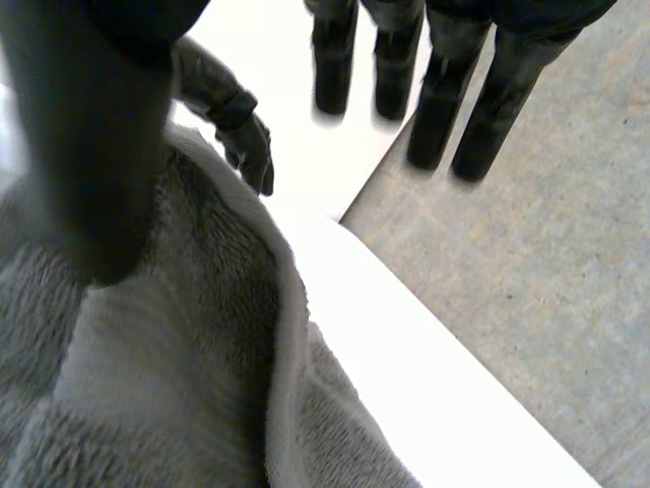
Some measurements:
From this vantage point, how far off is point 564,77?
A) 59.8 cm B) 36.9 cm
A
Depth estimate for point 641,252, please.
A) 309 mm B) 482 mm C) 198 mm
B
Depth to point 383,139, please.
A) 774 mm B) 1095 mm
A
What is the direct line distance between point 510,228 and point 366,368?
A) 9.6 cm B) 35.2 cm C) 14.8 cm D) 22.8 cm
B
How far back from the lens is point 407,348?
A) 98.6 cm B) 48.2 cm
B
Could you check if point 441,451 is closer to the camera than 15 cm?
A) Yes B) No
B
